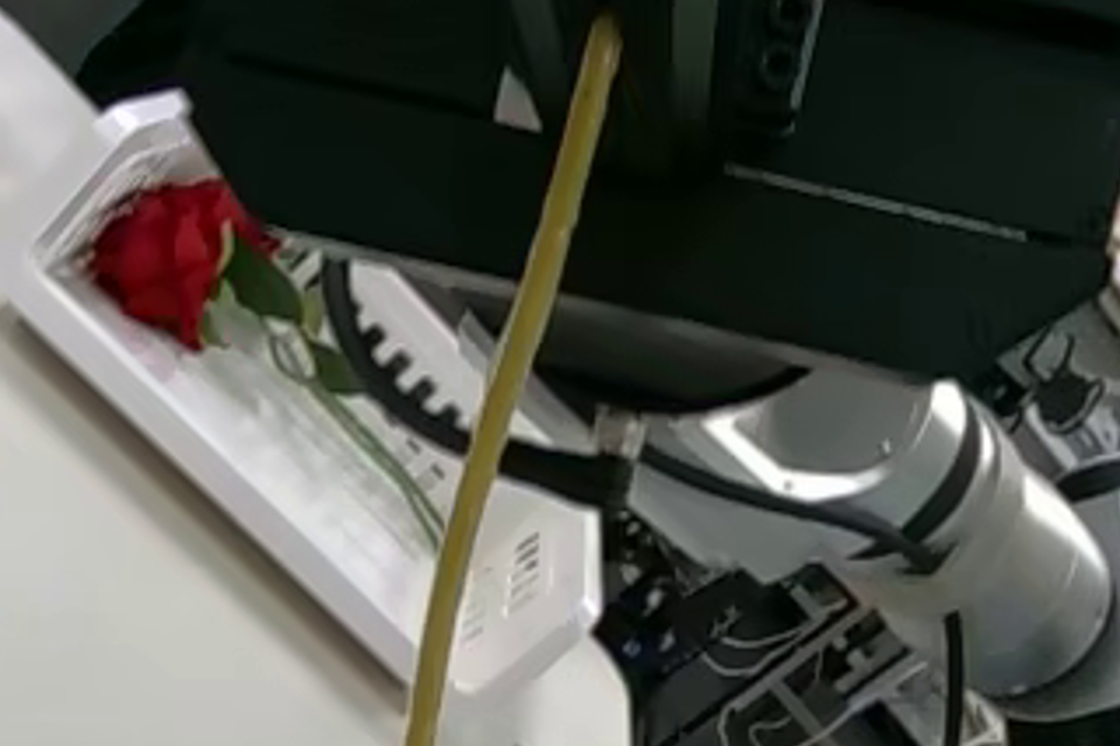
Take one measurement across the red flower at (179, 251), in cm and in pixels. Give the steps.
Actual size ≈ 6.4 cm
Edge pixels: (123, 210), (219, 281)
Apparent size = √((219 − 123)² + (281 − 210)²) = 119 px
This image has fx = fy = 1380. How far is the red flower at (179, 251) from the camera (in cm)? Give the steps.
Depth = focal length × actual size ÷ apparent size = 1380 × 6.4 ÷ 119 = 74.2 cm
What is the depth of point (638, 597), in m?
1.321
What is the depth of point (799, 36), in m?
0.158
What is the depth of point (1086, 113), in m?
0.162
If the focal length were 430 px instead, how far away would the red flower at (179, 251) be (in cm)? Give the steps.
Depth = focal length × actual size ÷ apparent size = 430 × 6.4 ÷ 119 = 23.1 cm
